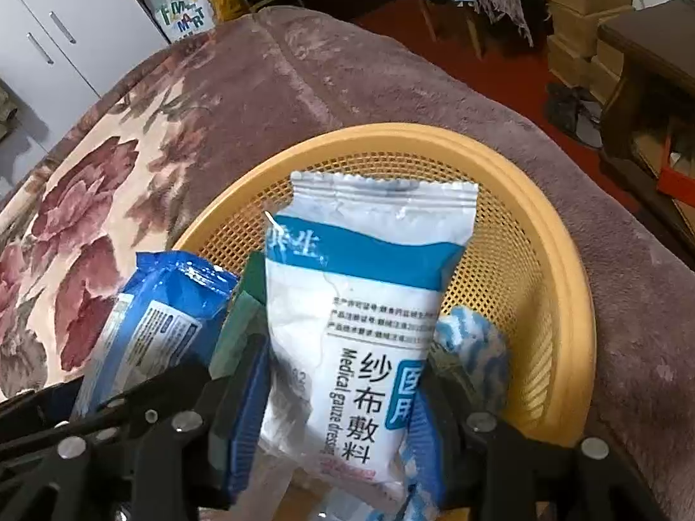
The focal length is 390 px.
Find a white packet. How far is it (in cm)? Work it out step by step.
Pixel: (364, 255)
Endpoints: (267, 304), (428, 346)
Apparent size = √((428 - 267)² + (346 - 304)²) = 166 px
Physical size ≈ 4.5 cm
Depth = focal length × physical size / apparent size = 390 × 4.5 / 166 = 10.6 cm
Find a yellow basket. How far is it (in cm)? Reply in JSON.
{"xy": [519, 272], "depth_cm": 17.5}
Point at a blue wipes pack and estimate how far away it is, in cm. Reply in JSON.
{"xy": [166, 319], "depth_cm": 15.4}
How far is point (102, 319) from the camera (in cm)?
44.7
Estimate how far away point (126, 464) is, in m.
0.070
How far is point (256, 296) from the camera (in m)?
0.155
